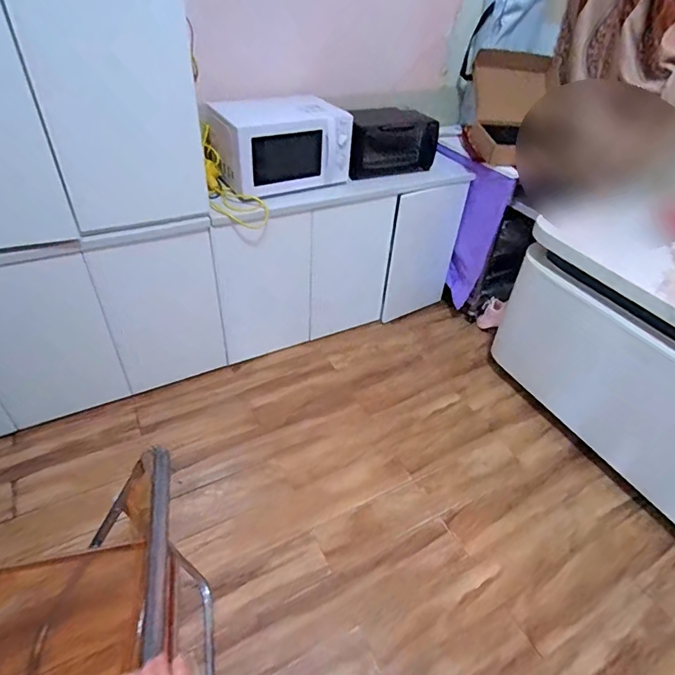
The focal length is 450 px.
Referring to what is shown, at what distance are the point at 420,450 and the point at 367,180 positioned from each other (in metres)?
1.045

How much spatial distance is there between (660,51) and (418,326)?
1352 mm

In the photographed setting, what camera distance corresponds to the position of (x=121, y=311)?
1.558 meters

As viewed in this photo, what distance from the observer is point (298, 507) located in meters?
1.484

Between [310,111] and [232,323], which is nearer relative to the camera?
[310,111]

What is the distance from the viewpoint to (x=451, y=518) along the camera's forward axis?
147.3 centimetres

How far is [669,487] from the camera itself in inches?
53.68

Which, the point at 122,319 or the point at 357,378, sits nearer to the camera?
the point at 122,319

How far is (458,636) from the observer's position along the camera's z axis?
122.4cm

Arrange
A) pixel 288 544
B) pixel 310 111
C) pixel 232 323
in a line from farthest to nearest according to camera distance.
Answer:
1. pixel 232 323
2. pixel 310 111
3. pixel 288 544

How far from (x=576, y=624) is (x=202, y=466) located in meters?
1.228

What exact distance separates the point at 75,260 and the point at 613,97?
6.515 feet

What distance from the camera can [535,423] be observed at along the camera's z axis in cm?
179.0

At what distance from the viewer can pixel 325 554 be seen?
1.364 m

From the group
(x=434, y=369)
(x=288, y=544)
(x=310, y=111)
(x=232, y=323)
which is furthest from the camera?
(x=434, y=369)

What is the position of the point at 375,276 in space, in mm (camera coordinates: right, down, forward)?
(170, -273, 2019)

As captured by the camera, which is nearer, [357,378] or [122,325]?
[122,325]

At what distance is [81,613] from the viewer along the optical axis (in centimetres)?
117.5

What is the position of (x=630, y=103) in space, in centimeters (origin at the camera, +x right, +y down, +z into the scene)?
(108.6, -86.6, 167.2)

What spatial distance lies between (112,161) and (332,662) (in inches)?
63.02

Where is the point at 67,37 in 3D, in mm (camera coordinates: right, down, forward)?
(-629, -701, 1054)

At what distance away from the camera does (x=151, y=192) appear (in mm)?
1622

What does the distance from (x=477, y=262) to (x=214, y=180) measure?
119.3cm
